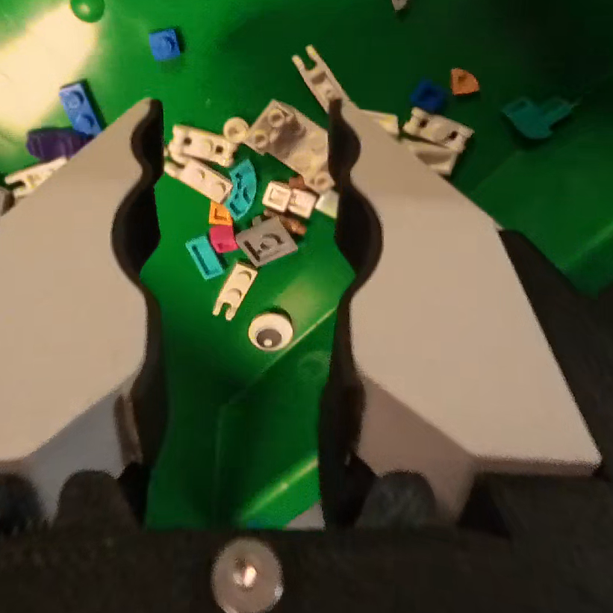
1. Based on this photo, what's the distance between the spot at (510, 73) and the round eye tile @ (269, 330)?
4.7 inches
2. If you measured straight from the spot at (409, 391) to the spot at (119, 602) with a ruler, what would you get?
1.4 inches
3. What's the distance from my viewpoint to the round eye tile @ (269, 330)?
9.0 inches
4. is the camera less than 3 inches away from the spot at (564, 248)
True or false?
false
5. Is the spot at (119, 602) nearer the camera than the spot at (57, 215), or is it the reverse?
the spot at (119, 602)
